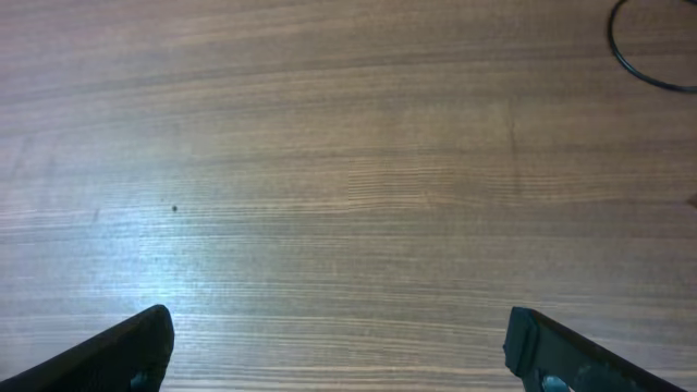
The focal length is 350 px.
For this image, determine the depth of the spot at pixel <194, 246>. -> 301 mm.
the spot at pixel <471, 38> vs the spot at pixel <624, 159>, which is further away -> The spot at pixel <471, 38>.
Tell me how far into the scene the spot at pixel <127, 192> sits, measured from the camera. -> 329 mm.
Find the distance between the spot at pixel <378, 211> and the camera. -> 294 mm.
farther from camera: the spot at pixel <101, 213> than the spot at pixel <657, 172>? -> Yes.
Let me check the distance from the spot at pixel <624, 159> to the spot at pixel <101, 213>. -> 458 mm.
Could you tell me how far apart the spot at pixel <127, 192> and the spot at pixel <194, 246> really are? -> 92 mm.
